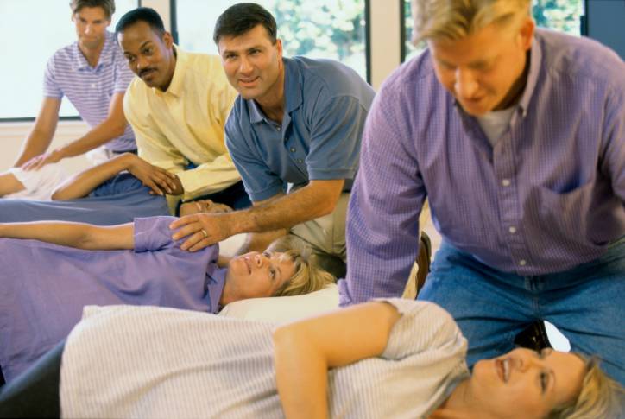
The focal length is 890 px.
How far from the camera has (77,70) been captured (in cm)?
450

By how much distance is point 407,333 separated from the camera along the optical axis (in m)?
1.67

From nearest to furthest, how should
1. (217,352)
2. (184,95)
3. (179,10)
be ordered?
(217,352) < (184,95) < (179,10)

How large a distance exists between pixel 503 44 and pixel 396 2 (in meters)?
4.81

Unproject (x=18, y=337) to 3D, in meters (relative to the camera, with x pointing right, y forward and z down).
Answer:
(-0.77, 2.33, 0.33)

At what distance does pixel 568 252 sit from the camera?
1831 mm

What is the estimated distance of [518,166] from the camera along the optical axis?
66.9 inches

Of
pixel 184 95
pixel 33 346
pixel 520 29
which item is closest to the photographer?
pixel 520 29

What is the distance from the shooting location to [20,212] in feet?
9.90

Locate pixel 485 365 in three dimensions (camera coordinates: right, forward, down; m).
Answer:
(0.33, 1.70, 0.30)

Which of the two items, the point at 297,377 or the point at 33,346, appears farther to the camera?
the point at 33,346

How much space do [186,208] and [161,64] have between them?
22.8 inches

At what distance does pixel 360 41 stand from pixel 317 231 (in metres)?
3.29

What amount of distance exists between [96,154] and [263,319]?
233cm

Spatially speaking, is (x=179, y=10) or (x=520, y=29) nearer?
(x=520, y=29)

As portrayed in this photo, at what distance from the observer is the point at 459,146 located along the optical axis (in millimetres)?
1716

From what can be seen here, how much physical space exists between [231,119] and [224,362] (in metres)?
1.46

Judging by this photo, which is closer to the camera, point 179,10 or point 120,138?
point 120,138

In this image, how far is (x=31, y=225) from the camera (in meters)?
2.54

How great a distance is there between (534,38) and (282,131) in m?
1.40

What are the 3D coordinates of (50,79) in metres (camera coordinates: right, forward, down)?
(-1.36, 4.60, -0.67)

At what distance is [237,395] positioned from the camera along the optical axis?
1708 mm

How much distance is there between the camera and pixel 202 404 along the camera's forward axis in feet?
5.53
